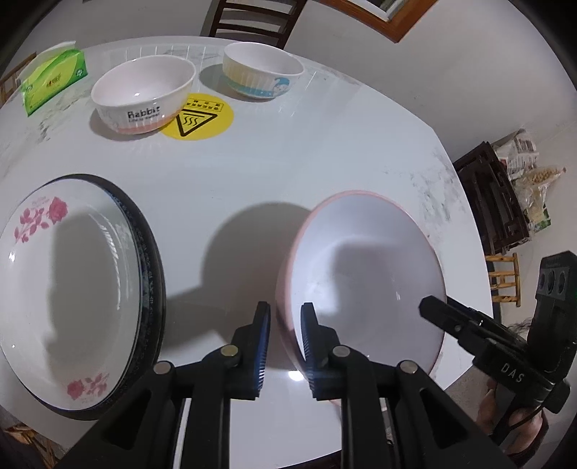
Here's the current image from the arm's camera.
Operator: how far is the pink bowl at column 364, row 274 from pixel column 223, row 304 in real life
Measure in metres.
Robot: Just about 0.128 meters.
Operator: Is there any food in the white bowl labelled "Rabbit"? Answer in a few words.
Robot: No, it looks empty.
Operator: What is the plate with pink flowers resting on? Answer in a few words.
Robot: A black-rimmed plate
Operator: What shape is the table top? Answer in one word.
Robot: Round
